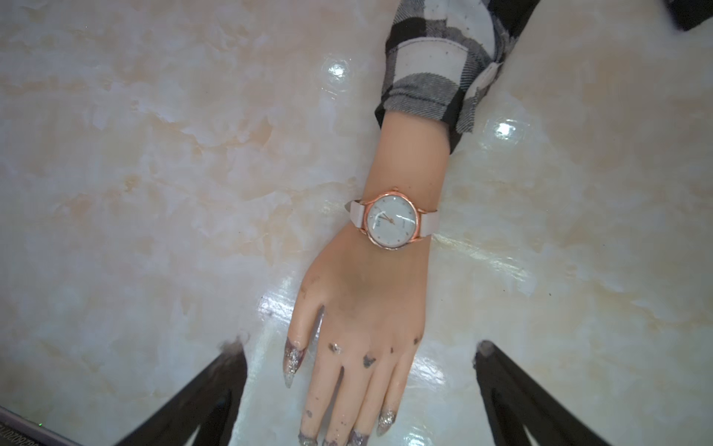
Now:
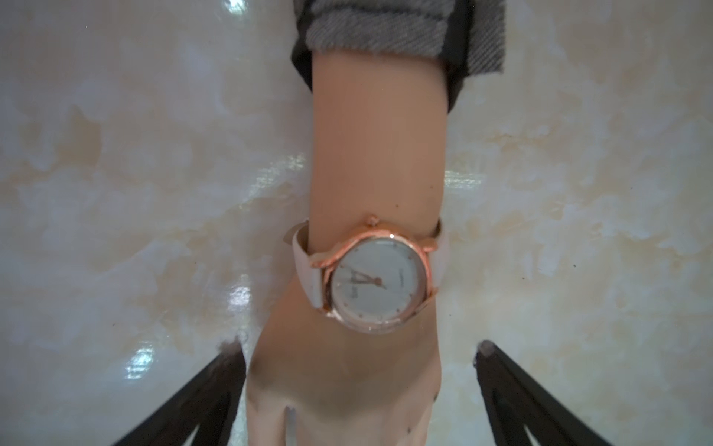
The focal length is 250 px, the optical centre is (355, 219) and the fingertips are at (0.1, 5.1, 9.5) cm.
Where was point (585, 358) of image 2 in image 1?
[558, 384]
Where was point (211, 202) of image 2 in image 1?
[311, 178]
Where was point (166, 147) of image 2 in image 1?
[298, 143]
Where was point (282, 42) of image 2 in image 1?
[371, 104]
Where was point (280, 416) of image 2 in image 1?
[316, 307]
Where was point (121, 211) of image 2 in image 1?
[266, 171]
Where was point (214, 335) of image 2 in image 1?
[288, 258]
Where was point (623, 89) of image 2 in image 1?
[597, 171]
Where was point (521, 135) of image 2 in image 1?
[512, 184]
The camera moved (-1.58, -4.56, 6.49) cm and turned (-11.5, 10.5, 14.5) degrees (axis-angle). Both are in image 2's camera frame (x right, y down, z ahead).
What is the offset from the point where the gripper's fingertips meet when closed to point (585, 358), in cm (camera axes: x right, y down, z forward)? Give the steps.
In image 1: (558, 384)
Lens distortion: small
Without the rotation = (558, 384) rotated by (11.5, -10.5, -14.5) degrees = (501, 267)
Shift in y = 267 - 358 = -91 px
Pixels from centre = 267 - 219 = 48 px
Depth = (focal length × move down - pixels from centre × move ahead) / shift = (250 × (-4.56) - 48 × 6.49) / (-91) = (-1140 - 311.52) / (-91) = -1451.52 / (-91) = 16.0 cm
Right of the camera ≈ 14.8 cm
Down from the camera ≈ 8.4 cm
From the fingertips = (right, down, depth) - fingertips = (14.8, 8.4, 16.0) - (0.1, 5.1, 9.5) = (14.7, 3.3, 6.5) cm
Between the fingers? no
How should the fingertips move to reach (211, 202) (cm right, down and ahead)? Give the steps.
In image 1: (311, 178)
Lens distortion: small
Without the rotation = (311, 178) rotated by (11.5, -10.5, -14.5) degrees = (241, 141)
Shift in y = 141 - 202 = -61 px
Pixels from centre = 141 - 219 = -78 px
Depth = (focal length × move down - pixels from centre × move ahead) / shift = (250 × (-4.56) - (-78) × 6.49) / (-61) = (-1140 - (-506.22)) / (-61) = -633.78 / (-61) = 10.4 cm
Right of the camera = (x - centre x) × depth / focal length = (211 - 355) × 10.4 / 250 = -6.0 cm
Down from the camera = (y - centre y) × depth / focal length = (202 - 219) × 10.4 / 250 = -0.7 cm
From the fingertips = (right, down, depth) - fingertips = (-6.0, -0.7, 10.4) - (0.1, 5.1, 9.5) = (-6.1, -5.8, 0.9) cm
Between the fingers? no
